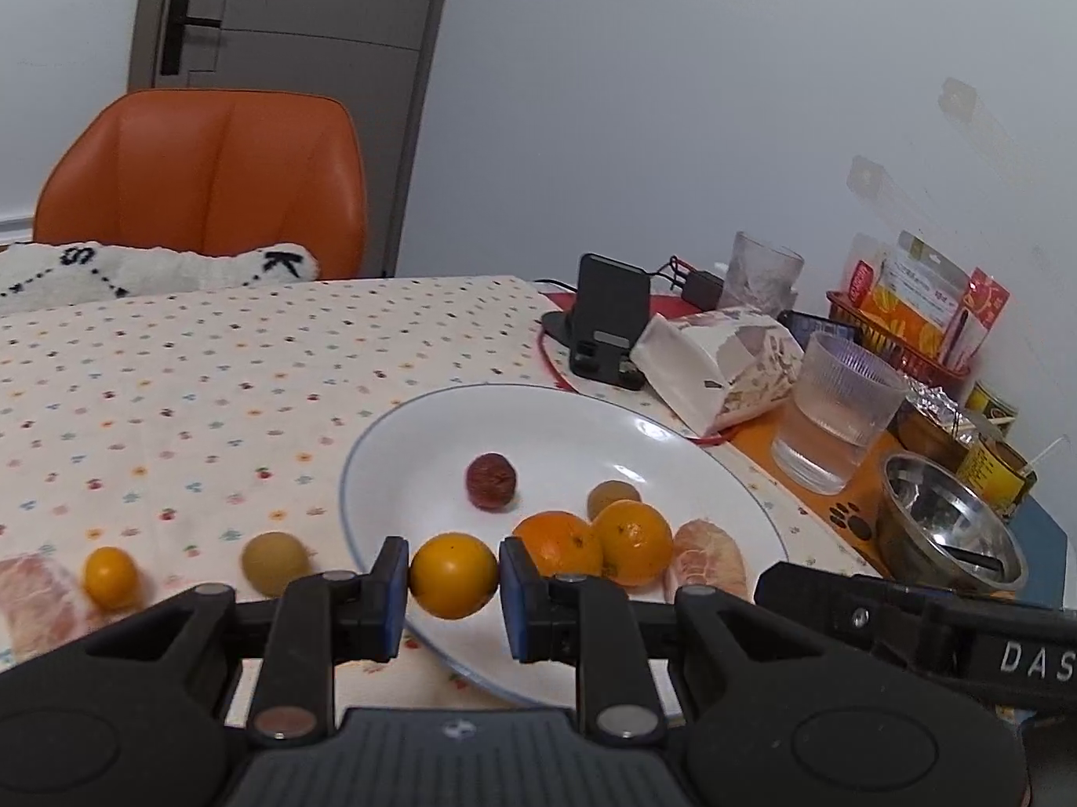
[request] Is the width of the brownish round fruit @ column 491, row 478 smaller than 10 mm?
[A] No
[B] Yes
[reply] A
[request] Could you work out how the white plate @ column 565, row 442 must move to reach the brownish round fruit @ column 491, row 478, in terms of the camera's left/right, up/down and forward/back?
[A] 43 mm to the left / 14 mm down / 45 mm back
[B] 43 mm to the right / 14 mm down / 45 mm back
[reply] A
